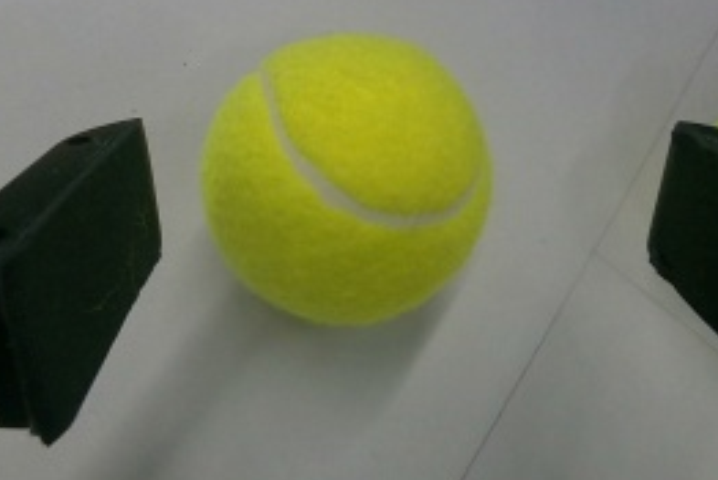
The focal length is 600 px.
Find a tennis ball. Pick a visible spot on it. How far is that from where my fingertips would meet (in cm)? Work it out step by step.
Where the fingertips would meet: at (393, 177), depth ~ 10.8 cm
Tennis ball: at (349, 168), depth ~ 11.0 cm
Ahead = object depth - fingertip depth = 11.0 - 10.8 = 0.2 cm
Right of the fingertips ~ -0.8 cm
Down from the fingertips ~ -0.2 cm
Total distance = sqrt(ahead**2 + right**2 + down**2) = sqrt(0.2**2 + (-0.8)**2 + (-0.2)**2) = 0.8 cm
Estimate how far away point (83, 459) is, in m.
0.13
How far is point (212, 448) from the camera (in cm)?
14.1
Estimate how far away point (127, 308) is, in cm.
9.0
